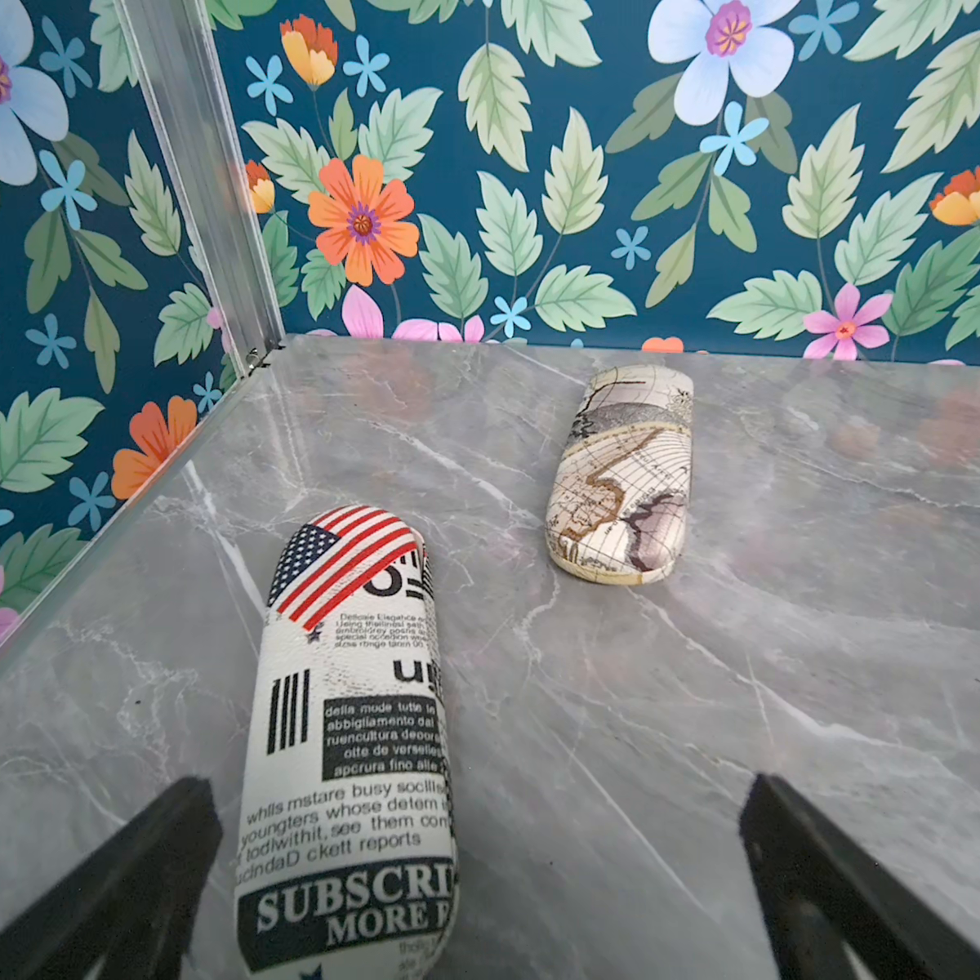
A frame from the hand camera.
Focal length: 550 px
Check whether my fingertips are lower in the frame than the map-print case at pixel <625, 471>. Yes.
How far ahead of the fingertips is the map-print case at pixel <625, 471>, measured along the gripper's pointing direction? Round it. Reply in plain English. For the fingertips to be even with the map-print case at pixel <625, 471>, the arm must advance 0.16 m.
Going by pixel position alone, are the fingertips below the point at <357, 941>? No.
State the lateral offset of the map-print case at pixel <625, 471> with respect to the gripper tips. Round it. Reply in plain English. I need to move sideways to line up with the map-print case at pixel <625, 471>, and the move is 0.06 m to the right.
